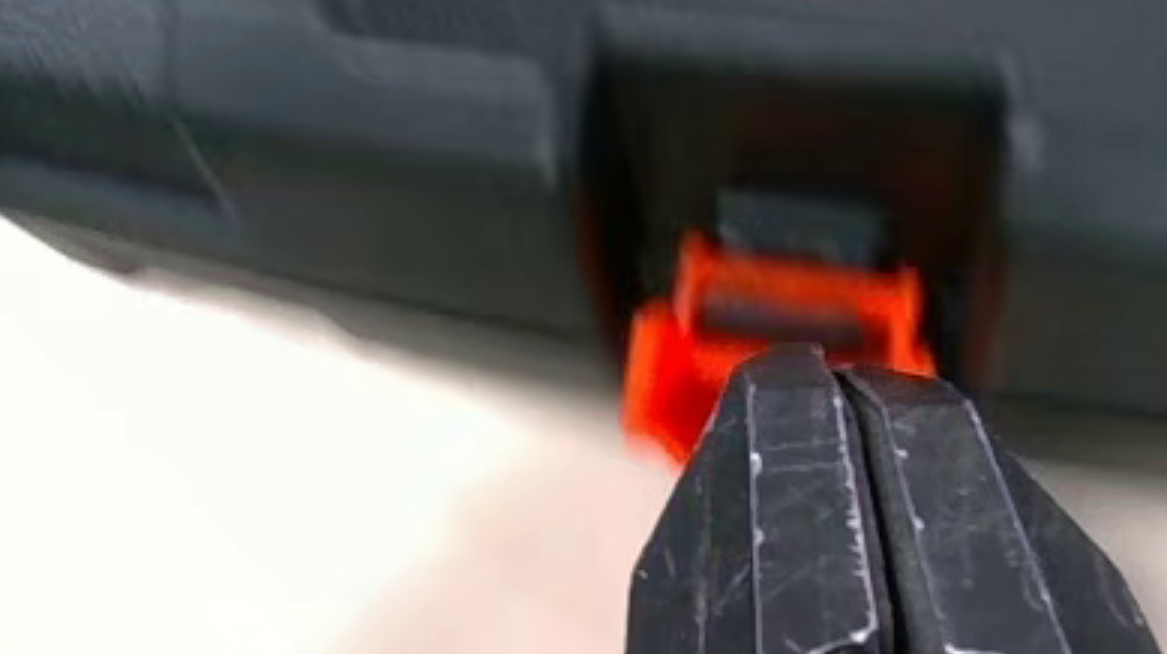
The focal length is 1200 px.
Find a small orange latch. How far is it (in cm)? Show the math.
Position in the image: (703, 349)
Edge pixels: (626, 368), (910, 270)
Span in pixels = sqrt((910 - 626)^2 + (368 - 270)^2) = 300 px
True span: about 2.8 cm
Distance from the camera = focal length * true span / span in pixels = 1200 * 2.8 / 300 = 11.2 cm
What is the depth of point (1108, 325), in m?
0.101
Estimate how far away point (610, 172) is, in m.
0.109
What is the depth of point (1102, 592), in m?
0.066
